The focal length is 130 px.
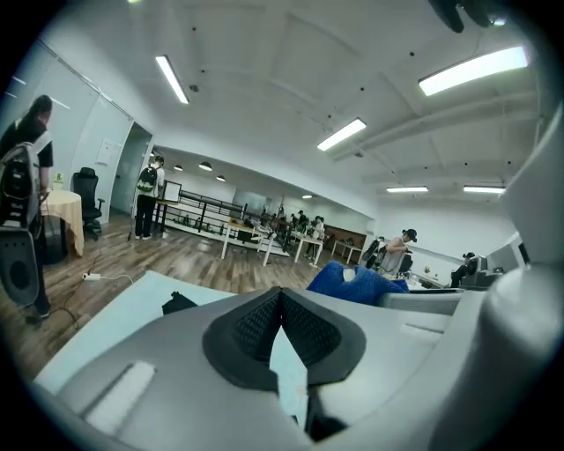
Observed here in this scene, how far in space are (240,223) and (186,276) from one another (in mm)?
1531

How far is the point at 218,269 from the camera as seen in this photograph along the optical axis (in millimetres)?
2089

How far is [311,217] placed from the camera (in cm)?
607.1

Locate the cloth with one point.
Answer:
(356, 284)

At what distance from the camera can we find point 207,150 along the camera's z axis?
313.5cm

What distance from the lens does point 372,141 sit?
8.280ft

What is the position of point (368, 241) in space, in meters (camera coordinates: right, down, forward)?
(3.749, 0.807, 5.066)

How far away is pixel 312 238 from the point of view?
14.076 ft

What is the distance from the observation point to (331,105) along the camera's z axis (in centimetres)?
215.1

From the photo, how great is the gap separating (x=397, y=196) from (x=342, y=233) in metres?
2.853

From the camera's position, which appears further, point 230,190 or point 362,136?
point 230,190

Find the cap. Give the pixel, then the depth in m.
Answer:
(180, 303), 0.272 m

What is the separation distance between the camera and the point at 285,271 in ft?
9.549

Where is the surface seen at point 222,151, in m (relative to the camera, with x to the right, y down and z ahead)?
(-1.616, -1.995, 3.259)

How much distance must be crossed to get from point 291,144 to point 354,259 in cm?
533.9

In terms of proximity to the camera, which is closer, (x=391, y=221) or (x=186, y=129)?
(x=186, y=129)

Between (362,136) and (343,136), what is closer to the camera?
(343,136)

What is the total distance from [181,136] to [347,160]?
514.0cm

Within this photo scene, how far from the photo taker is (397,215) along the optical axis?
417.2 cm
